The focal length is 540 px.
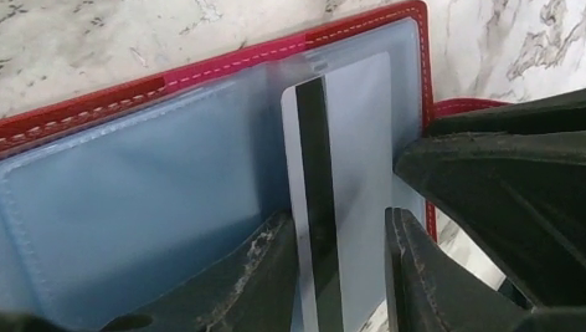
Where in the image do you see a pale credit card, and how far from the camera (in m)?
[349,146], 0.158 m

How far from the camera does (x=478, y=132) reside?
0.173 metres

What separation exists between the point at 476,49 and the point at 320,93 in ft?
0.342

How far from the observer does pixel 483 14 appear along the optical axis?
0.215 m

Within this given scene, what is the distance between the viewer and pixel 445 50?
20.2cm

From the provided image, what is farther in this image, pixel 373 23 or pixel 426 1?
pixel 426 1

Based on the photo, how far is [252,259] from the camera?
10.5cm

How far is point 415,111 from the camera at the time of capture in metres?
0.184

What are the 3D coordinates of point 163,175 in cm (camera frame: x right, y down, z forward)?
(-2.9, 0.2, 12.7)

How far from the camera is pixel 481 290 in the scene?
0.282ft

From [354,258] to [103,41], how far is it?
0.096 meters

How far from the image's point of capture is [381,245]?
18.1 cm

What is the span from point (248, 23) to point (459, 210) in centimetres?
8.6

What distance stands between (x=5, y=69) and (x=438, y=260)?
8.8cm

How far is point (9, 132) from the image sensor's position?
4.25 inches

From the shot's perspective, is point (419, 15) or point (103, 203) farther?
point (419, 15)

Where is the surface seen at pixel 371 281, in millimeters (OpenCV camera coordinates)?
(27, 39, 180)

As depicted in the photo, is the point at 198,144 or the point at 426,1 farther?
the point at 426,1
